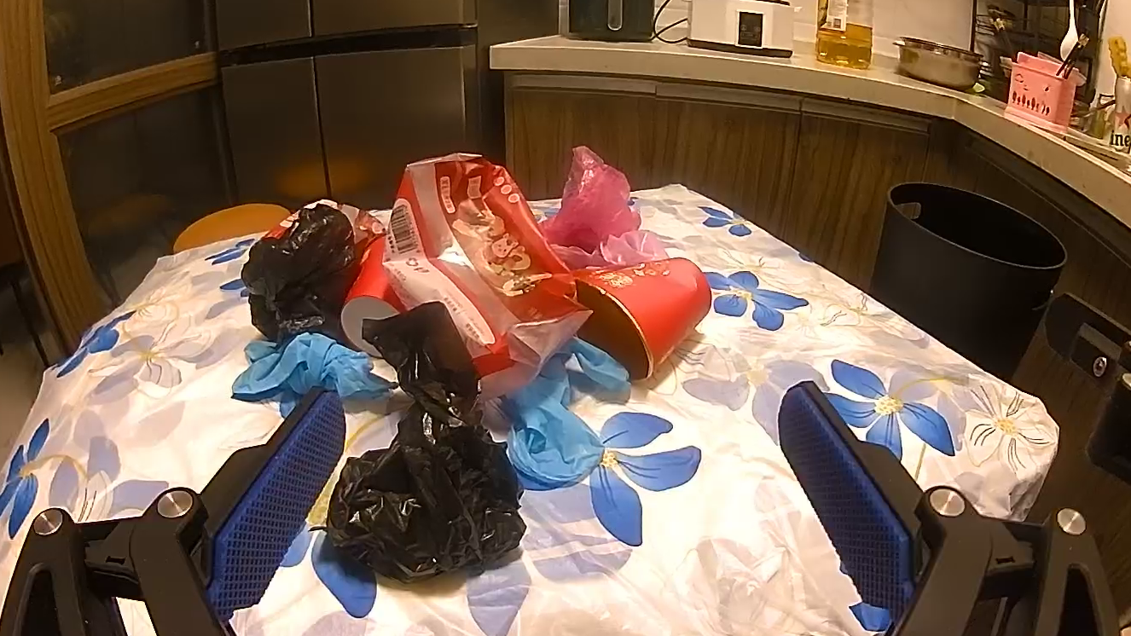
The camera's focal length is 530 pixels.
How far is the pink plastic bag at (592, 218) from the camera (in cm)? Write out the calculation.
True size ~ 7.5 cm
Edge pixels: (580, 248), (615, 168)
Apparent size = sqrt((615 - 580)**2 + (248 - 168)**2) = 87 px
Depth = focal length * true size / apparent size = 530 * 7.5 / 87 = 45.7 cm
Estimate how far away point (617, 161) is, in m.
1.081
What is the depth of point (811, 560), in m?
0.212
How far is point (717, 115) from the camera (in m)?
0.988
